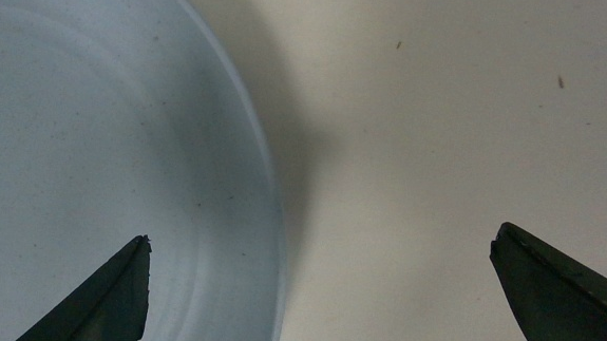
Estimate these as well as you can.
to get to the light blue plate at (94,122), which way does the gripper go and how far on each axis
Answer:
The move is 2.6 inches to the left, 0.2 inches up and 1.9 inches forward.
